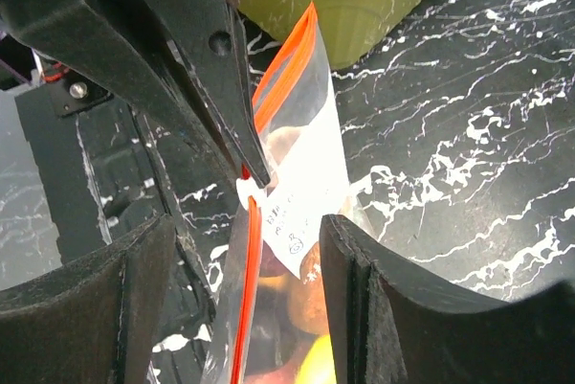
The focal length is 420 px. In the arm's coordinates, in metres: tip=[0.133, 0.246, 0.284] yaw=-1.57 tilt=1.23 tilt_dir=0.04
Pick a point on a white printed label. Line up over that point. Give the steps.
White printed label: pixel (286, 226)
Spot straight below the gripper: (254, 236)
Gap right in the image ≈ 0.013 m
Gap up in the image ≈ 0.009 m
Image right, in the arm's axes = (cos(yaw), sin(yaw)) = (cos(-1.57), sin(-1.57)) = (0.001, -1.000)
Image up, in the arm's axes = (-sin(yaw), cos(yaw)) = (1.000, 0.001)
Move = gap right * image right + gap up * image up = 0.013 * (0.001, -1.000) + 0.009 * (1.000, 0.001) = (0.009, -0.013) m
Target = tip + move = (0.133, 0.246) + (0.009, -0.013) = (0.142, 0.233) m
Distance to move = sqrt(0.009^2 + (-0.013)^2) = 0.016 m
Lined up before the move (within 0.02 m)? 0.016 < 0.02, so yes
